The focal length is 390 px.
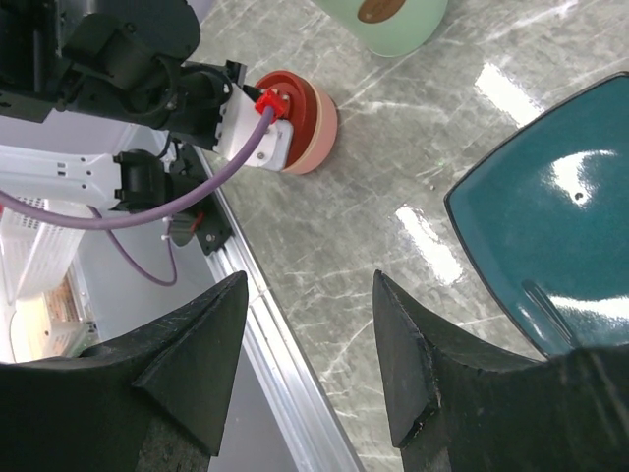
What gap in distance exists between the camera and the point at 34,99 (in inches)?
9.86

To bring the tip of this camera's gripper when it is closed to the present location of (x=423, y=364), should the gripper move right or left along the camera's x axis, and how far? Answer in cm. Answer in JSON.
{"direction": "right", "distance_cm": 2.5}

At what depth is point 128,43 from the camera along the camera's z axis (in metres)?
0.239

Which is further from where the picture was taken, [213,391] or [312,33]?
[312,33]

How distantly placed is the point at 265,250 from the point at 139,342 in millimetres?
464

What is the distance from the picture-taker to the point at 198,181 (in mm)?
613

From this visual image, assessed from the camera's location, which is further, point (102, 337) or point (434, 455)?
point (102, 337)

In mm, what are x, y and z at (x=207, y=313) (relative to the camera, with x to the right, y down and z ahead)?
(-30, 21, 102)

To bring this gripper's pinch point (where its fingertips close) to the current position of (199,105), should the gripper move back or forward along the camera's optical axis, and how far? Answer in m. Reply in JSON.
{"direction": "forward", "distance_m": 0.178}

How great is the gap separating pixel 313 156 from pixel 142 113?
0.211 metres

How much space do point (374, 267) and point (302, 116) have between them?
18.8cm

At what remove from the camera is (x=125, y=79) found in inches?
10.43

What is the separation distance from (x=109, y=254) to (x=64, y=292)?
0.294 metres

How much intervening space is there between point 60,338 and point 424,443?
1182 mm

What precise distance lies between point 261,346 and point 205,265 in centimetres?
17.0

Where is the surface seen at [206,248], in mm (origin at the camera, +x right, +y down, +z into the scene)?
(-182, 23, 612)

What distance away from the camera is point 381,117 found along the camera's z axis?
0.441m

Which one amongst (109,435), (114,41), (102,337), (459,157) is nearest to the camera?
(109,435)

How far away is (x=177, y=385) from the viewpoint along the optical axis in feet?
0.267

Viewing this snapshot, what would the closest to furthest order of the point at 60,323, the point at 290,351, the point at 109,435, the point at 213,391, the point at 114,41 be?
the point at 109,435
the point at 213,391
the point at 114,41
the point at 290,351
the point at 60,323

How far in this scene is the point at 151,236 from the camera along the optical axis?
73.0 centimetres

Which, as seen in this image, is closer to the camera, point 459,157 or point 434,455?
point 434,455

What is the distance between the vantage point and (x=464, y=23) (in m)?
0.387

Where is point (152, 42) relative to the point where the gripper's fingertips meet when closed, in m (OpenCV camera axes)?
(-0.101, -0.138, 0.091)

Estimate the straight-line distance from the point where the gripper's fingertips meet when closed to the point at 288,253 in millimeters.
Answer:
372

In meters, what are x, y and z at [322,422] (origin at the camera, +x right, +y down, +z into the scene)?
(0.002, 0.230, 0.471)

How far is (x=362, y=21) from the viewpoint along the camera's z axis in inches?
14.29
